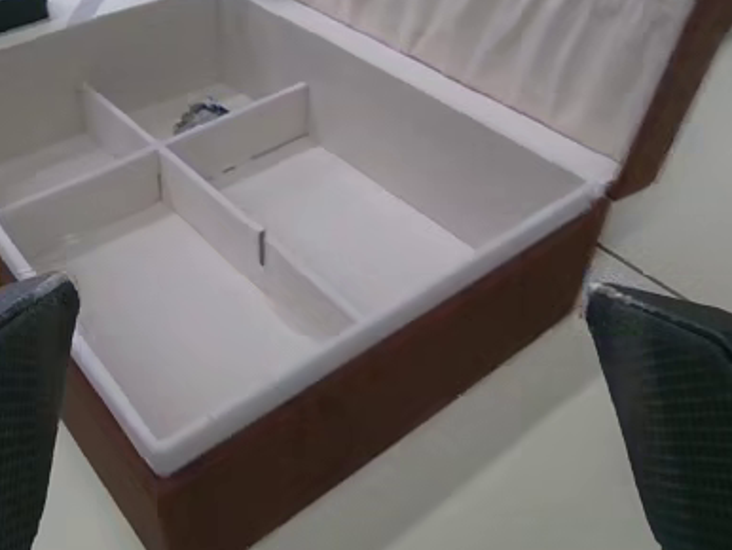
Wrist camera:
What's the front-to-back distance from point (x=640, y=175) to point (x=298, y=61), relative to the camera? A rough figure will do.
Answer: 8 centimetres
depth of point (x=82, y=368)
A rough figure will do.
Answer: 18 centimetres
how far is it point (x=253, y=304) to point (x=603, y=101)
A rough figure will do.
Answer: 14 centimetres
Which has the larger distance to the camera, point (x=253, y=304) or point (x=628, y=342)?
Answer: point (x=253, y=304)
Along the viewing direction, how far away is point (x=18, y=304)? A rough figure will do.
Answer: 8 centimetres
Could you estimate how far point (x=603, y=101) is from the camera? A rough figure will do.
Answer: 26 centimetres
